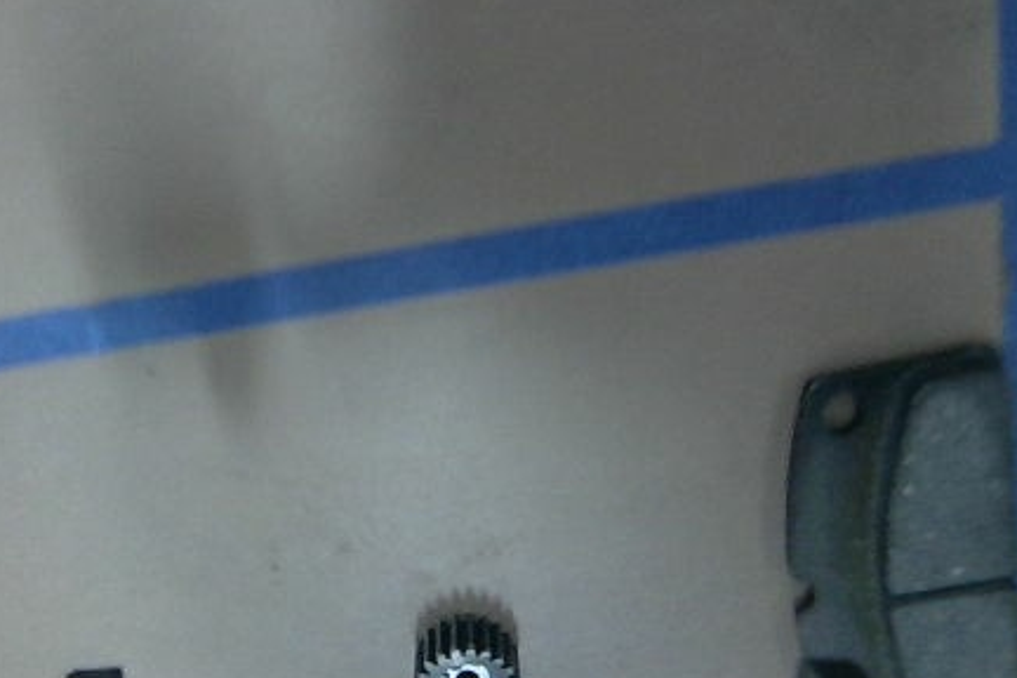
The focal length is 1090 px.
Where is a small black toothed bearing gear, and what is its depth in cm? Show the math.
Pixel: (464, 650)
Endpoints: (415, 673), (519, 673)
Span in the image = 519 - 415 = 104 px
Actual span: about 2.1 cm
Distance from the camera = focal length * actual span / span in the image = 1090 * 2.1 / 104 = 22.0 cm
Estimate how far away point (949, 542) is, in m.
0.204
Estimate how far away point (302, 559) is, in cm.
22.2
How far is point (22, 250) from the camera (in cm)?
20.4
